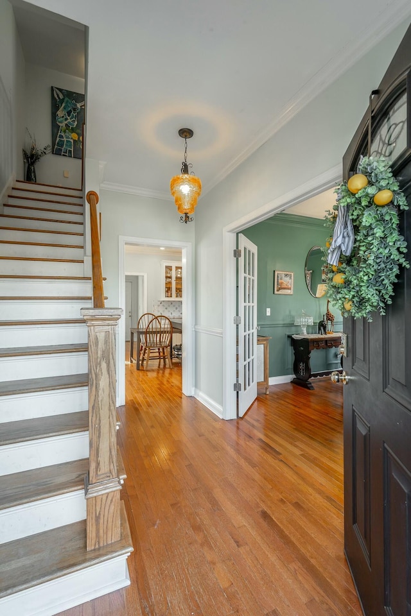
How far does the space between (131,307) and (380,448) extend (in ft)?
27.2

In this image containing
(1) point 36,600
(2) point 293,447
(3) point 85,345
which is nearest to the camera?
(1) point 36,600

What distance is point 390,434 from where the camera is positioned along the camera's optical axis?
934mm

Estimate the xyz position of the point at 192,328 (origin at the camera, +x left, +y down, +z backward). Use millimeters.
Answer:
(188, 298, -4043)

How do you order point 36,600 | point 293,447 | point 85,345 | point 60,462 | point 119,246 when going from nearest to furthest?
point 36,600 < point 60,462 < point 85,345 < point 293,447 < point 119,246

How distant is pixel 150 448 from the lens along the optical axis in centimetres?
254

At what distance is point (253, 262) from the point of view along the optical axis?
3695 mm

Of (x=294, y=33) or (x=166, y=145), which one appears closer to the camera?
(x=294, y=33)

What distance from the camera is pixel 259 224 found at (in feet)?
14.5

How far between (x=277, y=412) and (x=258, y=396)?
62 cm

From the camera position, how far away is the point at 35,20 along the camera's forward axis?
3.46 meters

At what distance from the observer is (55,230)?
298 cm

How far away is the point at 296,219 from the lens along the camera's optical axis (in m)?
4.60

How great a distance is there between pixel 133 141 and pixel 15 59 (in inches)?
99.0

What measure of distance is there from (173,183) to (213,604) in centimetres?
269

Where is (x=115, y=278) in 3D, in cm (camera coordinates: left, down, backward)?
(113, -38, -356)

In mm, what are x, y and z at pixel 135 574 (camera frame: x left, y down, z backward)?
(329, 1259, -1336)

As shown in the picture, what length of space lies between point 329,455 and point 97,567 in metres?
1.92

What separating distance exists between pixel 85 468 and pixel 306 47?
105 inches

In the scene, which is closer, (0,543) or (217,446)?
(0,543)

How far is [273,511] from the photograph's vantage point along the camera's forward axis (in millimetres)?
1749

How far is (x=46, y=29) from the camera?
11.8 feet

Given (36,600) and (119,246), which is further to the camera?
(119,246)
